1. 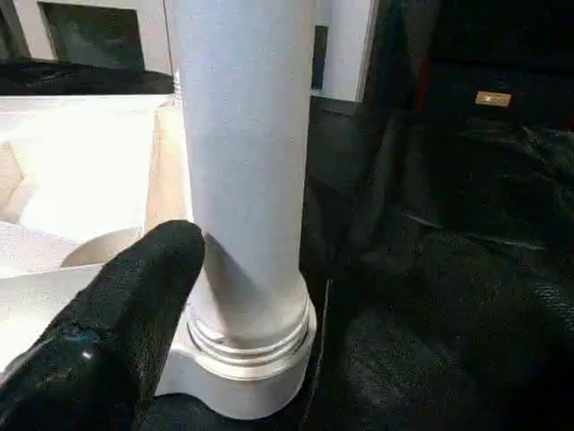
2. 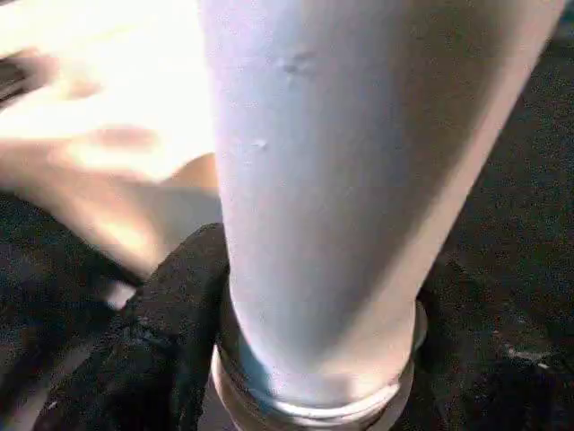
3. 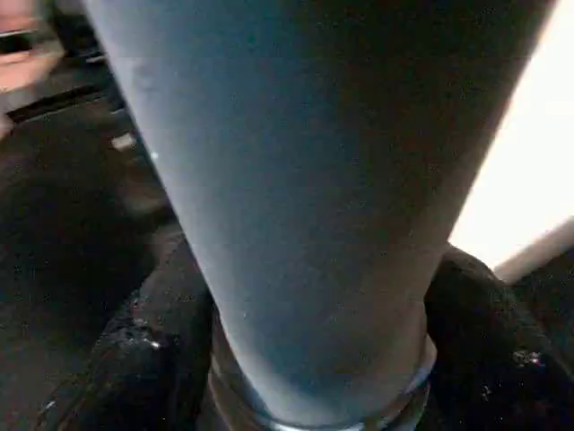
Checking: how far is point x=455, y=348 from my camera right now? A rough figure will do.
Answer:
7 cm from the camera.
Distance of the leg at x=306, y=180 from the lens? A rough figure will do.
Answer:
Around 4 cm.
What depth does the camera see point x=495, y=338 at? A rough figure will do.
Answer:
I'd estimate 7 cm.
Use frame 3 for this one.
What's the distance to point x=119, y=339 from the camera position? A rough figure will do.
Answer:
I'd say 6 cm.
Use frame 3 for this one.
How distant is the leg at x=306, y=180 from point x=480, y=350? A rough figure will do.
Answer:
Straight line: 5 cm.
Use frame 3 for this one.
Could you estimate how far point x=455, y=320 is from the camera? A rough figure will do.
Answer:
7 cm, roughly.
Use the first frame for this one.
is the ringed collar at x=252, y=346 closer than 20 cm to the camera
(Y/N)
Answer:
Y
